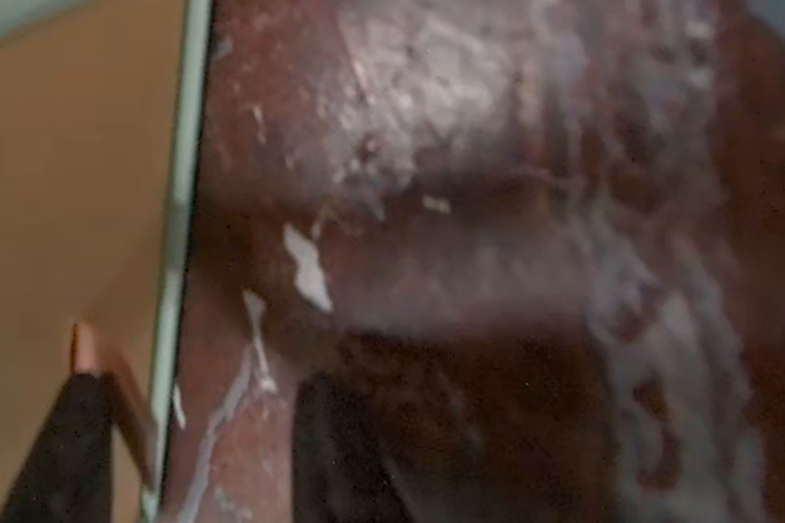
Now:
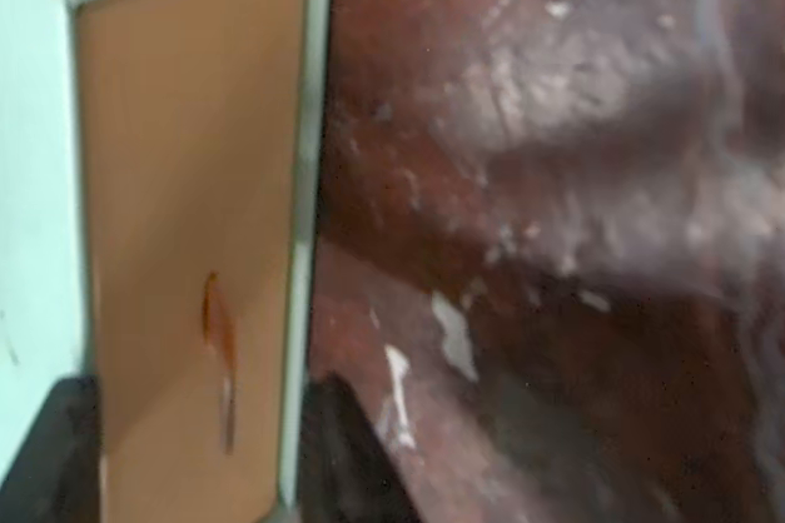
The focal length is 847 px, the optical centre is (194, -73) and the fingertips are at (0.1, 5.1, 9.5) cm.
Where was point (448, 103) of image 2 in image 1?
[287, 26]
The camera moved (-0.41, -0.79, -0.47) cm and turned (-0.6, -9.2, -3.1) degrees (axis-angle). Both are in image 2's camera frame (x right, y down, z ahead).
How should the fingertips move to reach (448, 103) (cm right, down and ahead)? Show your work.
In image 1: (287, 26)
Lens distortion: small
Without the rotation = (287, 26) rotated by (0.6, 9.2, 3.1) degrees = (423, 29)
Shift in y = 29 - 103 = -74 px
Pixels from centre = 29 - (-73) = 102 px
Depth = (focal length * move down - pixels from centre * move ahead) / shift = (847 * (-0.79) - 102 * (-0.47)) / (-74) = (-669.13 - (-47.94)) / (-74) = -621.19 / (-74) = 8.4 cm
Right of the camera = (x - centre x) * depth / focal length = (448 - 194) * 8.4 / 847 = 2.5 cm
Down from the camera = (y - centre y) * depth / focal length = (103 - (-73)) * 8.4 / 847 = 1.7 cm
From the fingertips = (right, down, depth) - fingertips = (2.5, 1.7, 8.4) - (0.1, 5.1, 9.5) = (2.4, -3.4, -1.1) cm
Between the fingers? no
